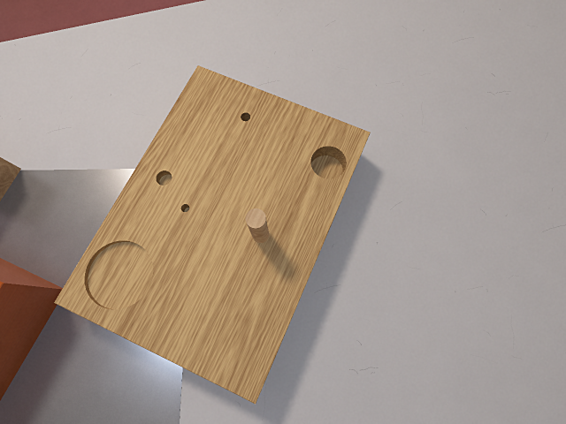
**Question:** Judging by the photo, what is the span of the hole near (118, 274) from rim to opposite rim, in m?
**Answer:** 0.047 m

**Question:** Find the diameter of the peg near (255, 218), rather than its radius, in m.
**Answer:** 0.012 m

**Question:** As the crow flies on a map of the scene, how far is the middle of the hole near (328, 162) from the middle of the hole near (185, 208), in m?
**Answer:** 0.111 m

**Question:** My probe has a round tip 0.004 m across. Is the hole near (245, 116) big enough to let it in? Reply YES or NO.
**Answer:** YES

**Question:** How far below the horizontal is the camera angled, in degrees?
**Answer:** 74 degrees

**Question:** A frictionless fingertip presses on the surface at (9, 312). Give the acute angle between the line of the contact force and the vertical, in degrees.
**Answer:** 90 degrees

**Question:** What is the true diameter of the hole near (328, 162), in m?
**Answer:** 0.027 m

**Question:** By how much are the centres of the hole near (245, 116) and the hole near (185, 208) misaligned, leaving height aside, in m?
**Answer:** 0.085 m

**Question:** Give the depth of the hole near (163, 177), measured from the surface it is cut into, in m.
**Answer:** 0.008 m

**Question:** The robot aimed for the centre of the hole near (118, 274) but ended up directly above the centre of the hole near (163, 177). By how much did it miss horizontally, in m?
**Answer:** 0.075 m

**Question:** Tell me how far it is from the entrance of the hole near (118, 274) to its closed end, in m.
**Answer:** 0.005 m

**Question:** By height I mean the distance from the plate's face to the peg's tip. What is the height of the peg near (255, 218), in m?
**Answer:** 0.046 m

